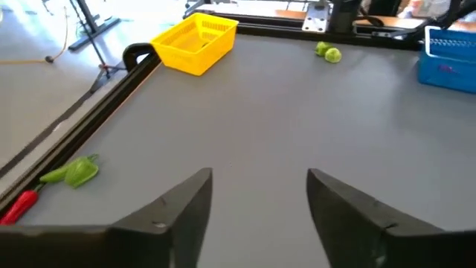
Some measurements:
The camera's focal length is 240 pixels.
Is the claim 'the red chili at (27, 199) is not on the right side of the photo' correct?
Yes
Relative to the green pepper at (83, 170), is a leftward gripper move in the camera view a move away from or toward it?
Toward
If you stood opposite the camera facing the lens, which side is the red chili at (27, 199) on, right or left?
Right
